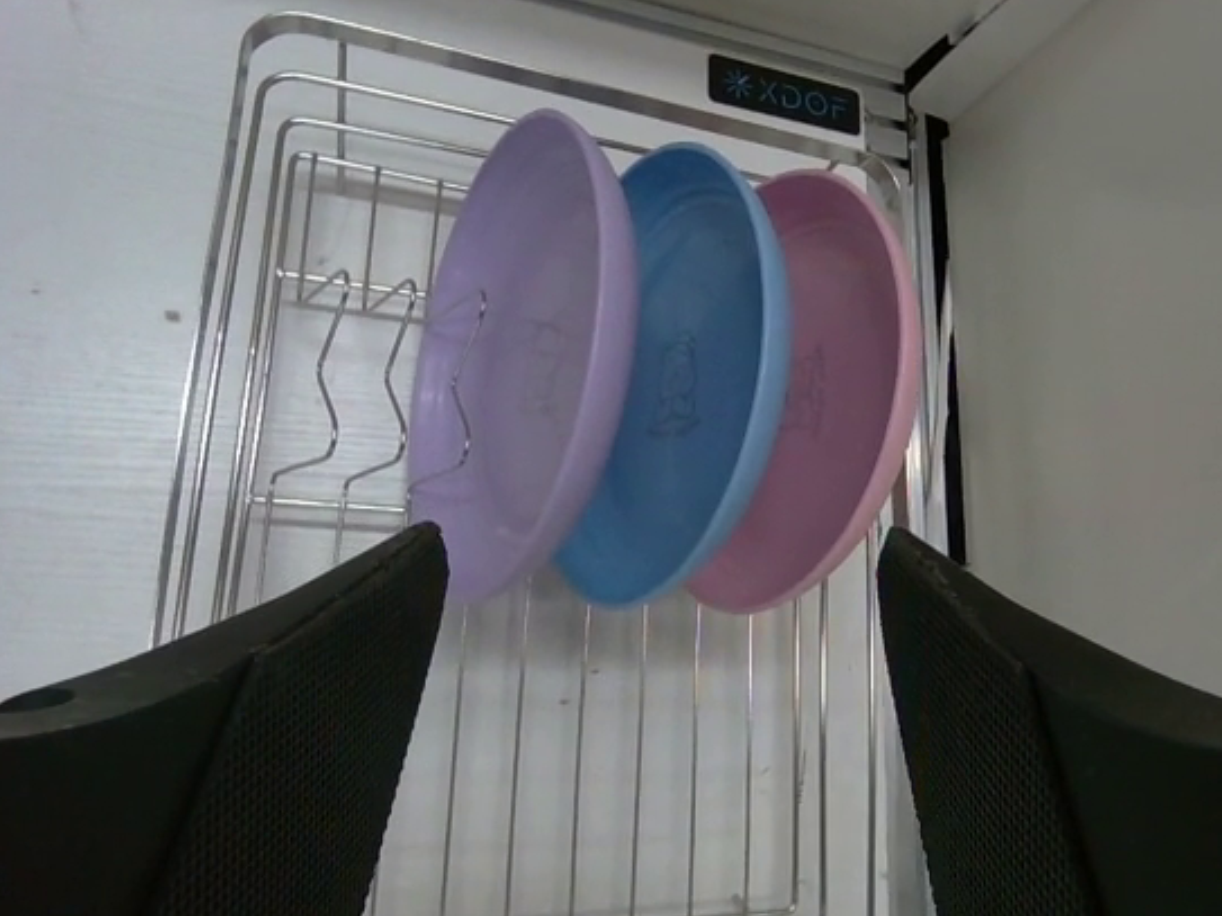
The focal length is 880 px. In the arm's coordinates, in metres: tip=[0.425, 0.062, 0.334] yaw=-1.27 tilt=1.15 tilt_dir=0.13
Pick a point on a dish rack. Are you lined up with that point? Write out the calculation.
Dish rack: at (629, 797)
Spot straight below the gripper: (500, 603)
Error right in the picture ~ 0.092 m
Error up in the picture ~ -0.089 m
Picture right, in the arm's axes = (cos(yaw), sin(yaw)) = (cos(-1.27), sin(-1.27)) = (0.296, -0.955)
Picture up, in the arm's axes = (-sin(yaw), cos(yaw)) = (0.955, 0.296)
Move = error right * picture right + error up * picture up = 0.092 * (0.296, -0.955) + (-0.089) * (0.955, 0.296) = (-0.058, -0.114) m
Target = tip + move = (0.425, 0.062) + (-0.058, -0.114) = (0.367, -0.052) m
Length of the move = sqrt((-0.058)**2 + (-0.114)**2) = 0.128 m
Lined up (within 0.02 m)? 0.128 >= 0.02, so no
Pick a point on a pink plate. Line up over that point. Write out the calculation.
Pink plate: at (854, 397)
Spot straight below the gripper: (500, 603)
Error right in the picture ~ 0.134 m
Error up in the picture ~ 0.085 m
Picture right, in the arm's axes = (cos(yaw), sin(yaw)) = (cos(-1.27), sin(-1.27)) = (0.296, -0.955)
Picture up, in the arm's axes = (-sin(yaw), cos(yaw)) = (0.955, 0.296)
Move = error right * picture right + error up * picture up = 0.134 * (0.296, -0.955) + 0.085 * (0.955, 0.296) = (0.121, -0.103) m
Target = tip + move = (0.425, 0.062) + (0.121, -0.103) = (0.546, -0.041) m
Length of the move = sqrt(0.121**2 + (-0.103)**2) = 0.159 m
Lined up to begin with (within 0.02 m)? 0.159 >= 0.02, so no
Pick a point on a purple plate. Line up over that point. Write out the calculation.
Purple plate: at (527, 345)
Spot straight below the gripper: (500, 603)
Error right in the picture ~ 0.009 m
Error up in the picture ~ 0.108 m
Picture right, in the arm's axes = (cos(yaw), sin(yaw)) = (cos(-1.27), sin(-1.27)) = (0.296, -0.955)
Picture up, in the arm's axes = (-sin(yaw), cos(yaw)) = (0.955, 0.296)
Move = error right * picture right + error up * picture up = 0.009 * (0.296, -0.955) + 0.108 * (0.955, 0.296) = (0.106, 0.023) m
Target = tip + move = (0.425, 0.062) + (0.106, 0.023) = (0.531, 0.085) m
Length of the move = sqrt(0.106**2 + 0.023**2) = 0.108 m
Lined up to begin with (within 0.02 m)? 0.108 >= 0.02, so no
